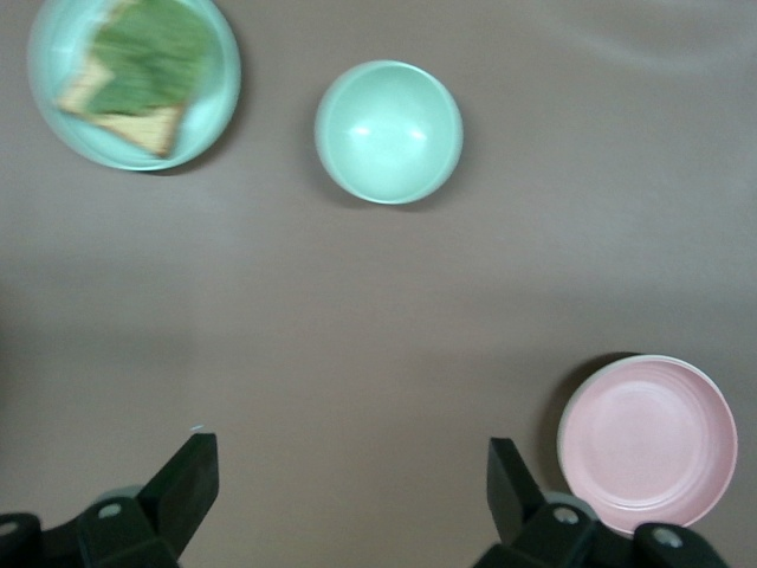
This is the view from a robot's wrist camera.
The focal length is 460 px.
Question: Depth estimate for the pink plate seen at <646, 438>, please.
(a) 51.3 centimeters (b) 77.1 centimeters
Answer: a

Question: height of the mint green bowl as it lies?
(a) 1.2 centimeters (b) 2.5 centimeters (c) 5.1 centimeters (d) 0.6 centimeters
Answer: c

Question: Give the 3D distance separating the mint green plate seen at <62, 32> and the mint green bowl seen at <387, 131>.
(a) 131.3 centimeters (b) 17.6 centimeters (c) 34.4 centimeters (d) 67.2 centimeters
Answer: c

